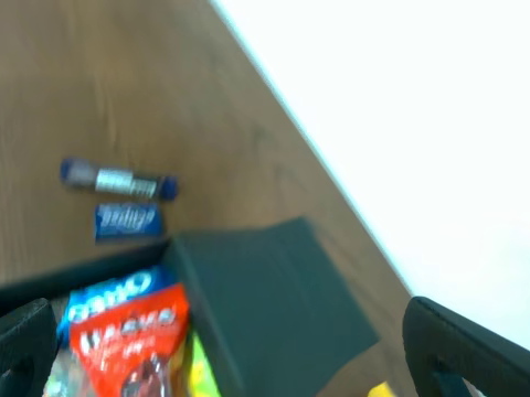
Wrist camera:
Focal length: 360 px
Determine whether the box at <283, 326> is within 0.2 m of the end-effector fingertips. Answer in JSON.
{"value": false}
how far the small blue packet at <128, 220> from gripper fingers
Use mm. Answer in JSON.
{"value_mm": 354}
